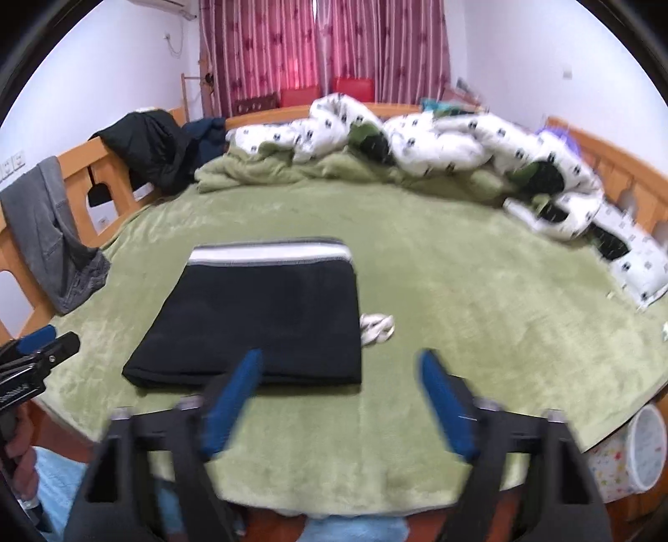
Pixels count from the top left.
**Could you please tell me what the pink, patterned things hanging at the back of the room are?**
They are curtains.

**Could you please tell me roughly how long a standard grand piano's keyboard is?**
About 1.2 metres

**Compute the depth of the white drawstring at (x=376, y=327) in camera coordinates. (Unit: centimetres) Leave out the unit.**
34.4

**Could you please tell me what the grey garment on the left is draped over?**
It is draped over the wooden rail at the side of the bed.

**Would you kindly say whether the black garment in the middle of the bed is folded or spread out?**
The black garment is folded.

